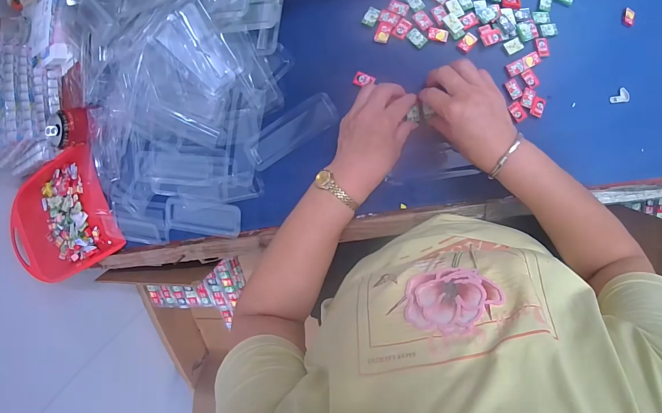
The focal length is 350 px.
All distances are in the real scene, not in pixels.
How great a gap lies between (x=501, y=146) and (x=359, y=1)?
260 mm

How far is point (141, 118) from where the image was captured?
1.631 ft

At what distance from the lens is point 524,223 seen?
418mm

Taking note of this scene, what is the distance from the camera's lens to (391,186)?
46.7 centimetres

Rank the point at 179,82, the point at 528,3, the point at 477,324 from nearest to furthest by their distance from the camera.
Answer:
1. the point at 477,324
2. the point at 528,3
3. the point at 179,82

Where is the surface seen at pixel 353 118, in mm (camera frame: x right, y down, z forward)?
(24, -100, 391)

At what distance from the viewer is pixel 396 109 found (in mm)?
375

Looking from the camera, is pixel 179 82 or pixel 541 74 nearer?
pixel 541 74

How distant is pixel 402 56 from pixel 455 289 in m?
0.303

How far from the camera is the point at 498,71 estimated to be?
0.392 m

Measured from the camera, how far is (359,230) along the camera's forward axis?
1.531ft

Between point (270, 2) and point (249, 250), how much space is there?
35.7cm

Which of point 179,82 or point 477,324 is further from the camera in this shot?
point 179,82

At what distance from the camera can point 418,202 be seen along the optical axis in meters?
0.461

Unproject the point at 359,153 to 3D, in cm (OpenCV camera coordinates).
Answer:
(3.0, -5.9, 38.2)

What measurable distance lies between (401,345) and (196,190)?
1.284ft

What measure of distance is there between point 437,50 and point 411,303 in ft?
1.041

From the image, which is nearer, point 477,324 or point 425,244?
point 477,324

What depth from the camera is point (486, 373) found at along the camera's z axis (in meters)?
0.185

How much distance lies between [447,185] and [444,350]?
274mm

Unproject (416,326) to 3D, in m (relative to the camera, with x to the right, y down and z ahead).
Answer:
(0.061, 0.089, 0.241)

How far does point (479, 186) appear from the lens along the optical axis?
1.431 ft

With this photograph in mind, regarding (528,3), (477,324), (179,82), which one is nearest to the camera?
(477,324)
